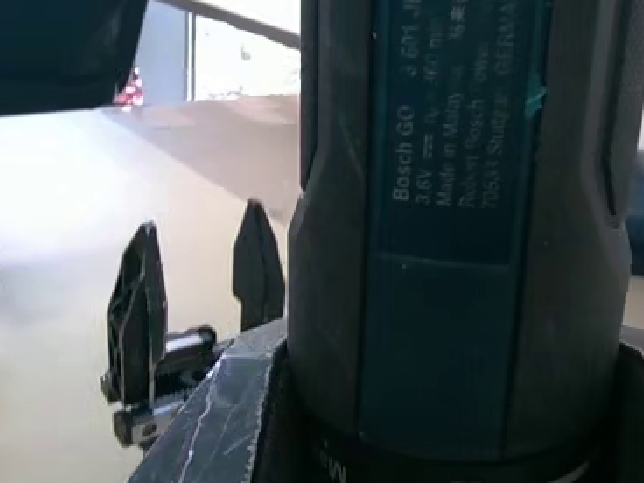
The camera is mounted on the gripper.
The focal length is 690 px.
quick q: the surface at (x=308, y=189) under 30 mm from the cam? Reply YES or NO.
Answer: NO
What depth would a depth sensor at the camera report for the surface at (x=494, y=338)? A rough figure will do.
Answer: about 64 mm
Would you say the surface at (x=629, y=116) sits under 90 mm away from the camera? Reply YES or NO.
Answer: YES
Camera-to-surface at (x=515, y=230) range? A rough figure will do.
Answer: about 61 mm
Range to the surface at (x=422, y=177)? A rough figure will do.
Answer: about 62 mm
